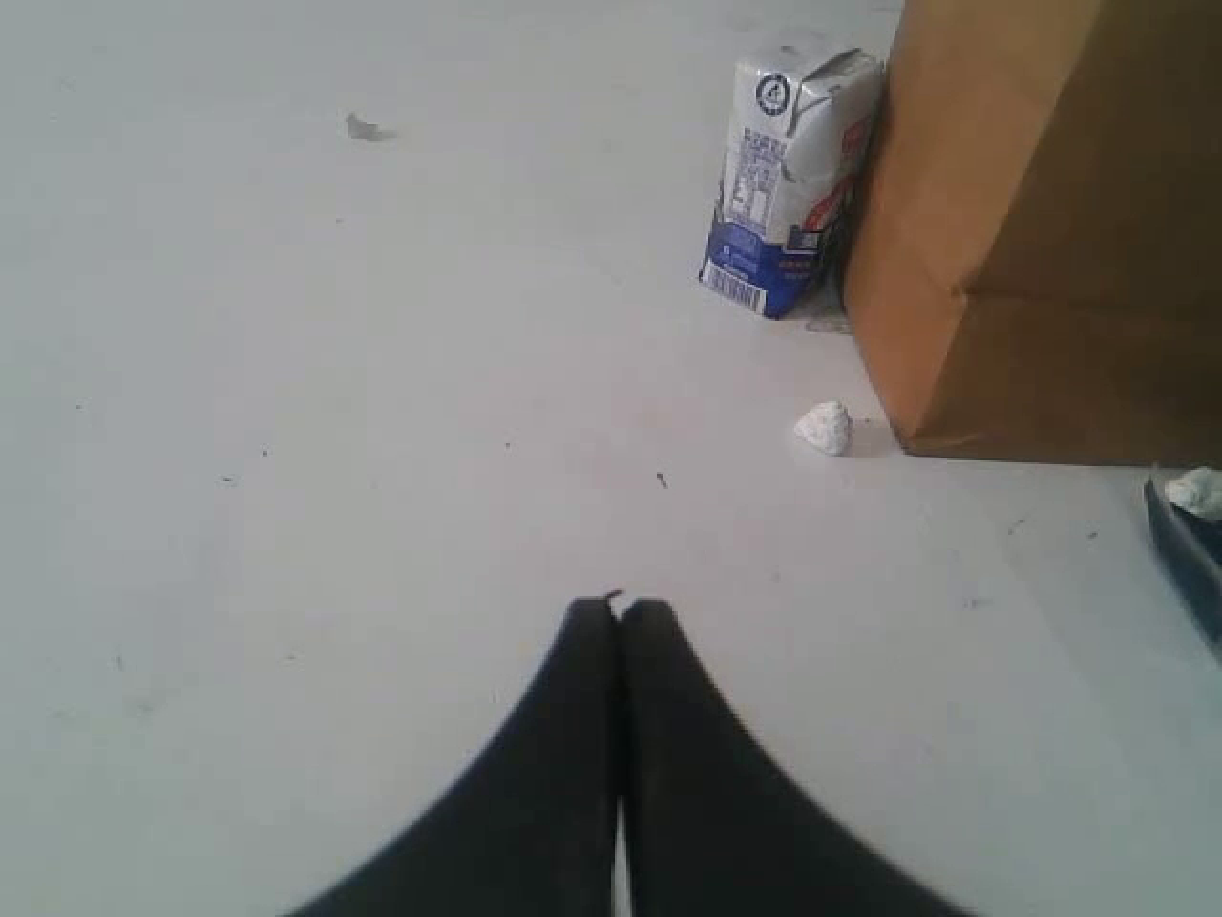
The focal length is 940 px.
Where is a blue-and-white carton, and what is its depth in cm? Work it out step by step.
Pixel: (808, 90)
Opposite edges: (726, 156), (851, 190)
Size in the image = sqrt((851 - 726)^2 + (190 - 156)^2) = 130 px
Physical size: about 5.0 cm
Depth = focal length * physical size / size in the image = 940 * 5.0 / 130 = 36.2 cm
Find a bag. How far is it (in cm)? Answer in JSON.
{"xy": [1033, 281], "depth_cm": 28.6}
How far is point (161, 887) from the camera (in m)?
0.215
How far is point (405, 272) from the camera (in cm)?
40.4
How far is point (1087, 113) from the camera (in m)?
0.247
